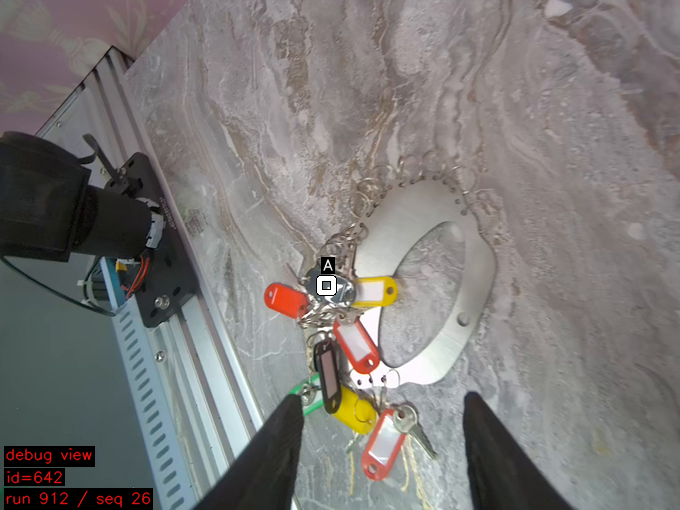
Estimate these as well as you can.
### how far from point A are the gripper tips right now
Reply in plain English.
Around 156mm to point A.

